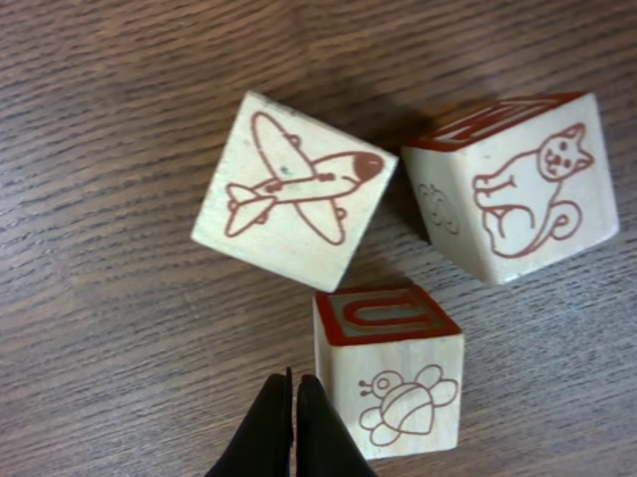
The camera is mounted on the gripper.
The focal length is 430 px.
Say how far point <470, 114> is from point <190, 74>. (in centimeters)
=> 7.0cm
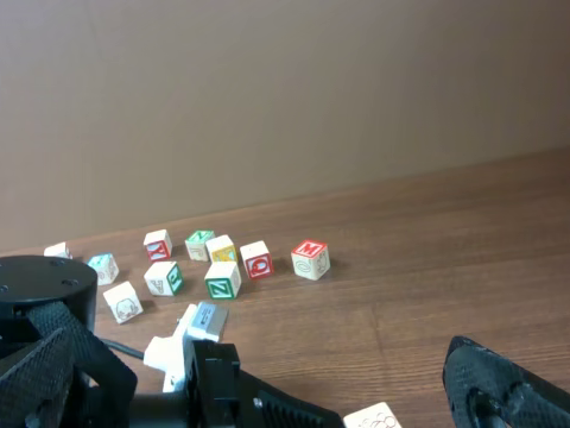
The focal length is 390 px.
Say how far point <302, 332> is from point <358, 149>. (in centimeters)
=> 34.1cm
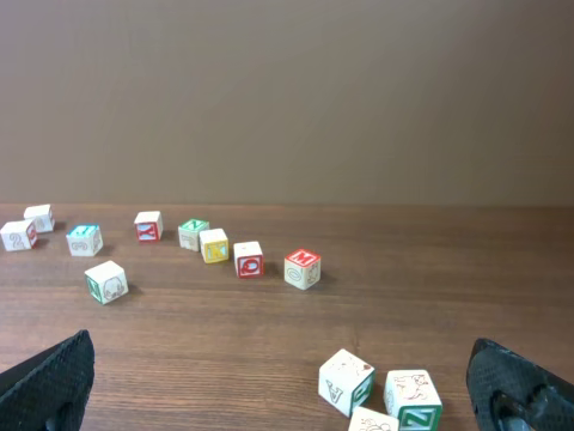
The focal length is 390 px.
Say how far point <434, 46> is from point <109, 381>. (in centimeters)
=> 56.0cm
